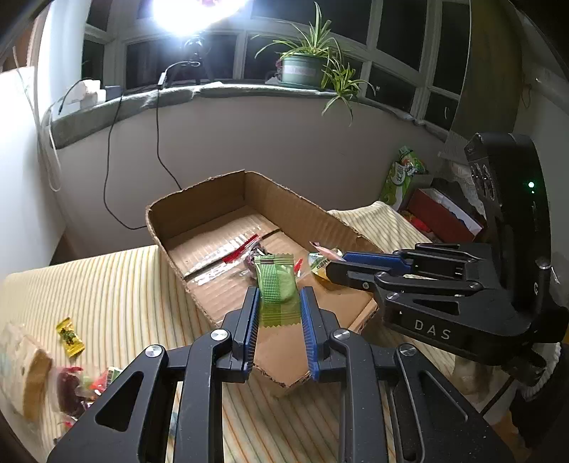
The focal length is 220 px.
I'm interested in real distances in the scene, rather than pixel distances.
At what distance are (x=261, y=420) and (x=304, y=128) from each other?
2.082ft

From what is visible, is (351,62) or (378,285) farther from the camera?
(351,62)

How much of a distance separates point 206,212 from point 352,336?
27.8 cm

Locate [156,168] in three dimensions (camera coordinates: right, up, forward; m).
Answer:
(-0.316, 0.174, 0.470)

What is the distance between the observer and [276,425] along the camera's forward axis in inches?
5.23

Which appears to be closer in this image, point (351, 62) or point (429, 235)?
point (429, 235)

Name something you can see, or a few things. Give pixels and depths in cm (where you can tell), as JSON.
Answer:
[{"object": "red box", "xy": [445, 214], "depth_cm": 63.1}, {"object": "green snack packet", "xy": [277, 285], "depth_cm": 12.0}, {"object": "yellow candy", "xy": [70, 337]}, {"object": "open cardboard box", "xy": [199, 210], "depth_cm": 29.6}, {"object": "tan bag", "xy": [21, 378]}]

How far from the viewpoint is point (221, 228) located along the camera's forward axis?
30.5cm

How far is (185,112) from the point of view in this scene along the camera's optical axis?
16.49 inches

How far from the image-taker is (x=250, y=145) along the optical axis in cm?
54.3

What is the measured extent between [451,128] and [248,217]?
1.038m

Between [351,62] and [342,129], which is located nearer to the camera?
[342,129]

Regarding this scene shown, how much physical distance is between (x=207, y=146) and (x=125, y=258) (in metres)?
0.361

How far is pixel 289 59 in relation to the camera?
1.562 ft

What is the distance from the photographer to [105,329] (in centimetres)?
16.5

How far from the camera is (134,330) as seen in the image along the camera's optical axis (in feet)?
0.578

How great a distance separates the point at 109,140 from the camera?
1.207ft

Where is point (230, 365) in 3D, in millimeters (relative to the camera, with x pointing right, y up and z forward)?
(-18, -47, 68)
